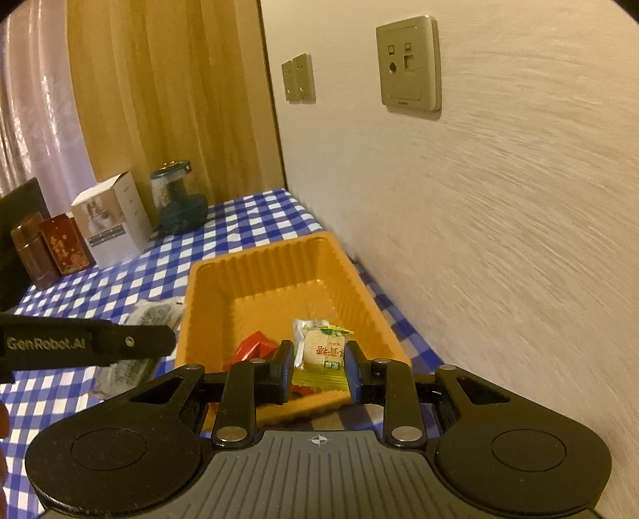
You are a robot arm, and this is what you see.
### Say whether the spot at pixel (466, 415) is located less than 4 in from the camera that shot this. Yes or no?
yes

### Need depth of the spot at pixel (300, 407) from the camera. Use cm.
22.6

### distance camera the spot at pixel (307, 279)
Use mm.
461

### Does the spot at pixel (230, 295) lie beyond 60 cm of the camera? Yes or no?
no

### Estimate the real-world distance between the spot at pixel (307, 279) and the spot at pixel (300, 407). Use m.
0.256

